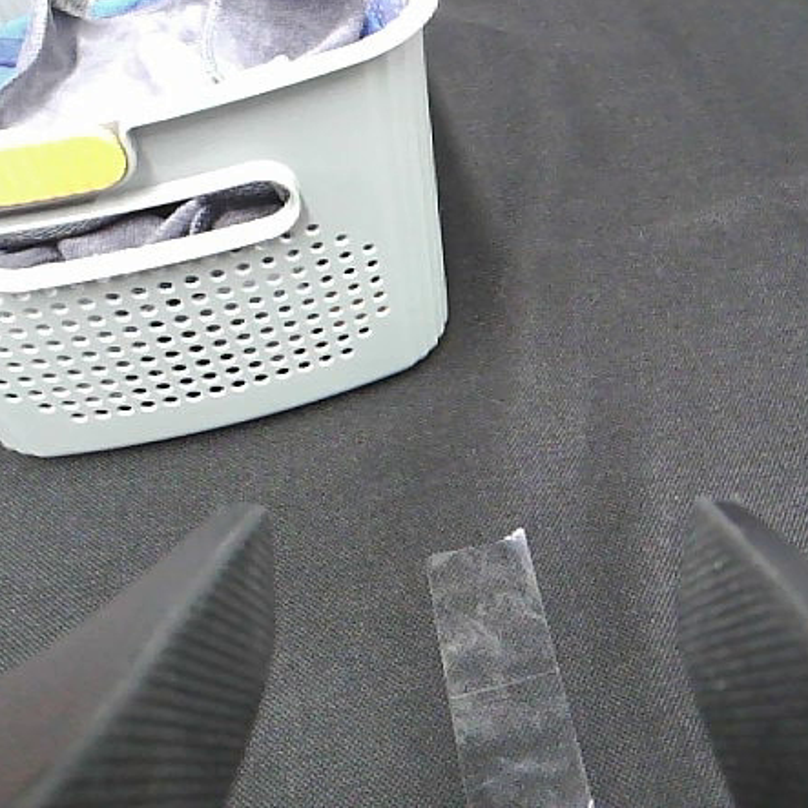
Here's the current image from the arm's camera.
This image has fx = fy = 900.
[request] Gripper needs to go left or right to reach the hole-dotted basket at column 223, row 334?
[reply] Left, as far as I can tell.
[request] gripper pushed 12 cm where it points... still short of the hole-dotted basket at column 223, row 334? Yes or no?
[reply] yes
